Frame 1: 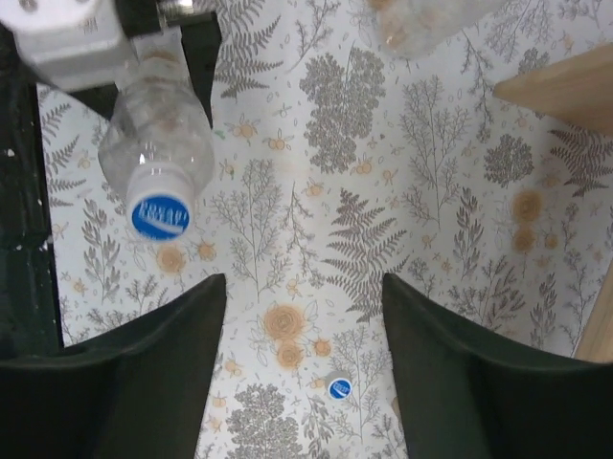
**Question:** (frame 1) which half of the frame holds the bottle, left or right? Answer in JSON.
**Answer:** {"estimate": "left"}

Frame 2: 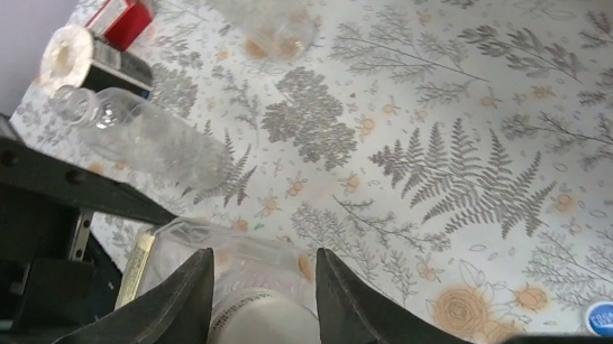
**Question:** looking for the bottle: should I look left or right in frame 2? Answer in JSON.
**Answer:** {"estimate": "left"}

